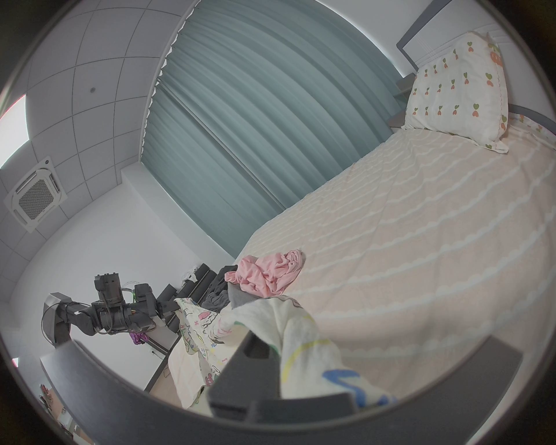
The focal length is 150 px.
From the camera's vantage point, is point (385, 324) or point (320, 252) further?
point (320, 252)

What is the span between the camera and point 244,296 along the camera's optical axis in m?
0.485

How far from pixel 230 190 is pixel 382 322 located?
6.433ft

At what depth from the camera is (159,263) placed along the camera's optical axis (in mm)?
2161

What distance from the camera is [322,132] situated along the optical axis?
3.793 ft

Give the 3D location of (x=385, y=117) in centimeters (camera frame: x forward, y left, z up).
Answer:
(92.5, -90.7, 89.0)

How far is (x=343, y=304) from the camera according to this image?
280 mm

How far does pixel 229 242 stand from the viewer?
260.0 cm

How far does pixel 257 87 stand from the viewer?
1.069m

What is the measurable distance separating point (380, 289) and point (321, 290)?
6.09 inches

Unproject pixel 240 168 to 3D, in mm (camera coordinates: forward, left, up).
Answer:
(1640, 431, 622)

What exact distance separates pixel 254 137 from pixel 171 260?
2.461m

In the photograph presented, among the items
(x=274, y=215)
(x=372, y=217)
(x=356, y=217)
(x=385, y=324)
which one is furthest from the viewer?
(x=274, y=215)

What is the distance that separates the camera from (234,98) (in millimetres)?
1183

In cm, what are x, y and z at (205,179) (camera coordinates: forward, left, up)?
(192.5, 100.8, 60.2)

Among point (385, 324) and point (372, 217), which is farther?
point (372, 217)

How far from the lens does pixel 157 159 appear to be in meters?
2.032

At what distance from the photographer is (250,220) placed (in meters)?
2.092

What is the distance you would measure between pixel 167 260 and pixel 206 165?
183.0cm

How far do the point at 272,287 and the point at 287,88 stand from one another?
1.470m

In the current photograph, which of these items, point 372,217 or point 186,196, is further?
point 186,196

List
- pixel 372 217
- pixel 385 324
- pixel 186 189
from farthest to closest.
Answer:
1. pixel 186 189
2. pixel 372 217
3. pixel 385 324

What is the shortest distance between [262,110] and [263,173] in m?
0.646
